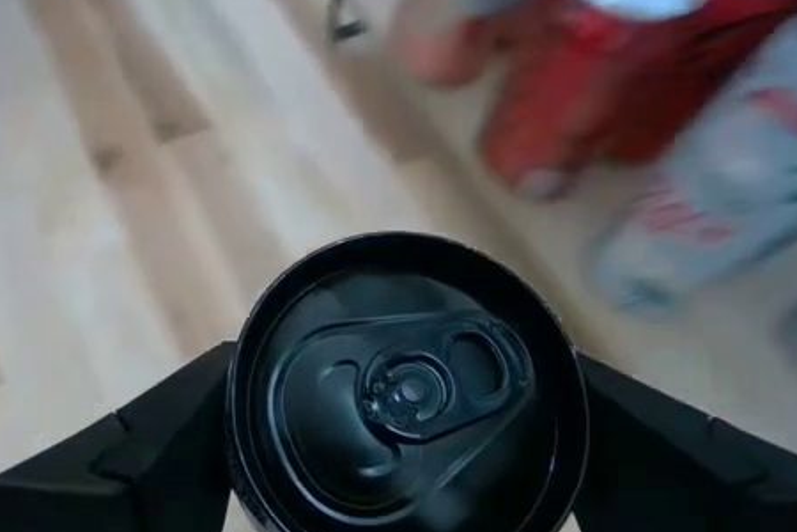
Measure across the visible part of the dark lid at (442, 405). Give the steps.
True size ~ 5.2 cm
Opposite edges: (251, 437), (580, 383)
Apparent size = sqrt((580 - 251)**2 + (437 - 383)**2) = 333 px
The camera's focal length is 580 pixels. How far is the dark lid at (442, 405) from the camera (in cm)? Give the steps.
Distance from the camera = focal length * true size / apparent size = 580 * 5.2 / 333 = 9.1 cm
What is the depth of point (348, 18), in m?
0.44
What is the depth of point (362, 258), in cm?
10.1
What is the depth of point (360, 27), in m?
0.40
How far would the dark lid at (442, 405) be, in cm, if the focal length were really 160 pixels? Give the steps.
Distance from the camera = focal length * true size / apparent size = 160 * 5.2 / 333 = 2.5 cm
